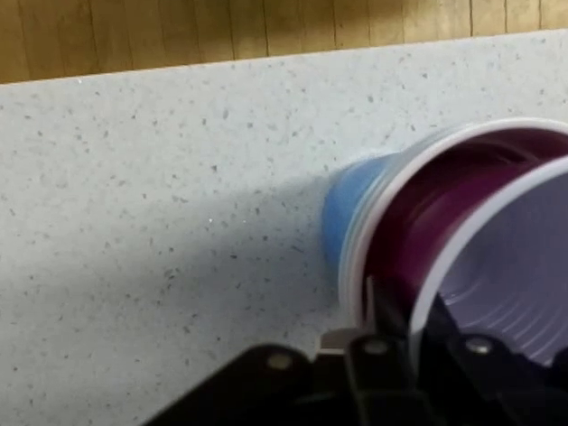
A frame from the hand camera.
- estimated depth of the spot at 52,219: 31.3 cm
- the spot at 433,104 z distance from camera: 31.4 cm
- range to the spot at 66,118: 30.7 cm
- the spot at 385,39 or the spot at 191,233 nearer camera: the spot at 191,233
- depth at the spot at 63,384: 32.3 cm
- the spot at 565,107 depth: 31.7 cm
